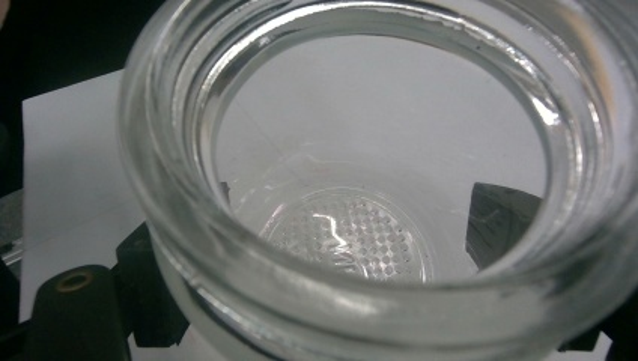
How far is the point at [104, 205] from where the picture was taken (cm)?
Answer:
25.8 cm
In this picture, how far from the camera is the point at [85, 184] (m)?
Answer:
0.278 m
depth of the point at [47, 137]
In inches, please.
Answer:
13.0 in
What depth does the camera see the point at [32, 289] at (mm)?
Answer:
212 mm
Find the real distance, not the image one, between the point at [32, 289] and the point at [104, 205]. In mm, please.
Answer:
71 mm
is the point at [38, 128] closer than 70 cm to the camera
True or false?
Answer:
true
